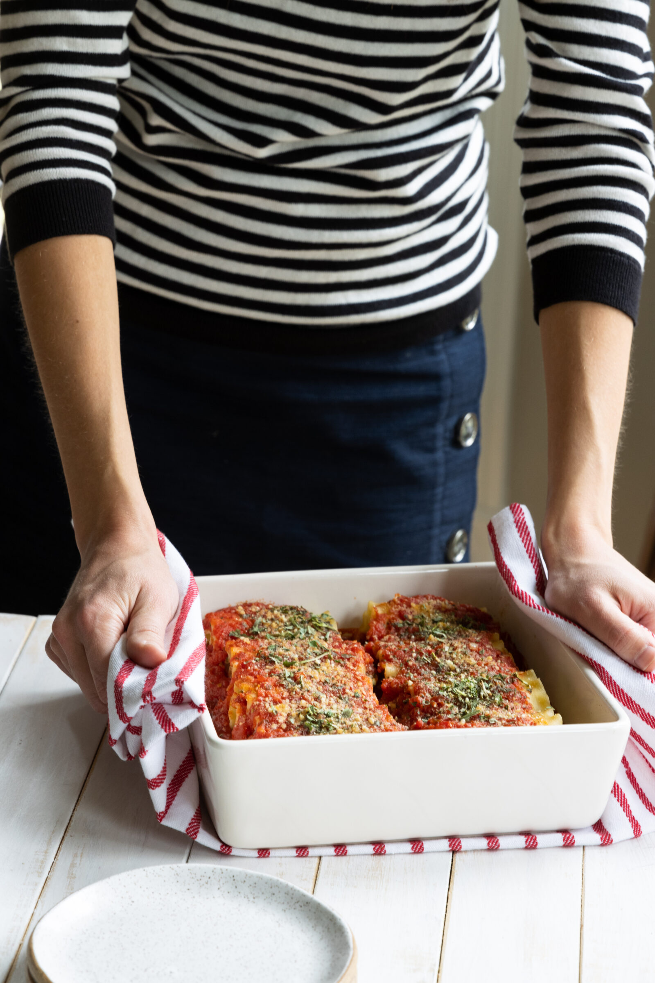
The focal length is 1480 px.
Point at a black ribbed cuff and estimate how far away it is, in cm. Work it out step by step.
Location: (586, 278)
Edge pixels: (532, 274), (640, 282)
Size in the image = sqrt((640 - 532)^2 + (282 - 274)^2) = 108 px
Physical size ≈ 8.4 cm
Depth = focal length * physical size / size in the image = 1480 * 8.4 / 108 = 115.1 cm
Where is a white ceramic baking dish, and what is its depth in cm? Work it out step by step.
Location: (421, 758)
Edge pixels: (195, 740), (628, 734)
Size in the image = sqrt((628 - 195)^2 + (740 - 734)^2) = 433 px
Physical size ≈ 25.3 cm
Depth = focal length * physical size / size in the image = 1480 * 25.3 / 433 = 86.5 cm
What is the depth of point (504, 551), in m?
1.040
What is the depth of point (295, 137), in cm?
116.2
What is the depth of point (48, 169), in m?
1.025
